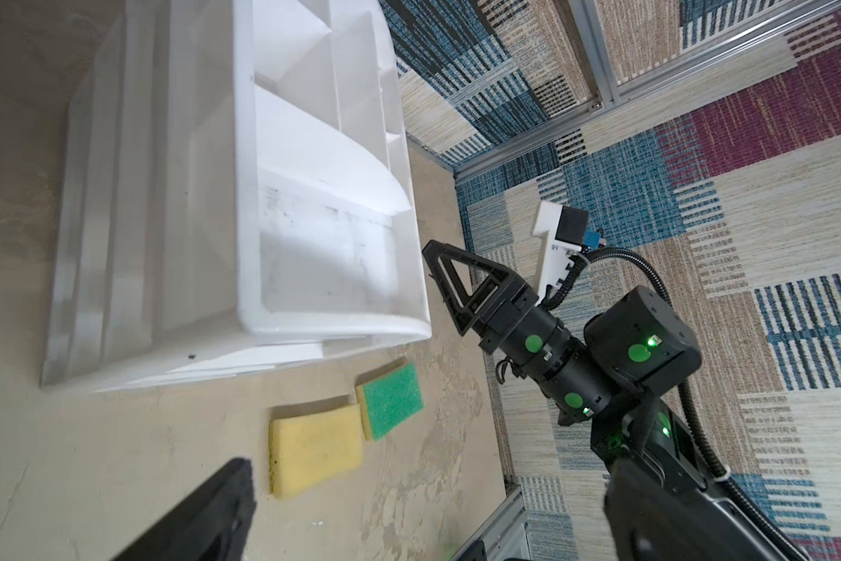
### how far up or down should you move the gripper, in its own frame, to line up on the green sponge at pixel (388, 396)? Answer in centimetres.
29.0 centimetres down.

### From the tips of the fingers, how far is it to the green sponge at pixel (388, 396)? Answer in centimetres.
44.0 centimetres.

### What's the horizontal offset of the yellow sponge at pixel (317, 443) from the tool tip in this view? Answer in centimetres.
13.1 centimetres left.

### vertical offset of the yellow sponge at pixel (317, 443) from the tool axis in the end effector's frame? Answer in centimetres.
25.3 centimetres down.

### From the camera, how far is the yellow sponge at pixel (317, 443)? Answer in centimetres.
40.4 centimetres.

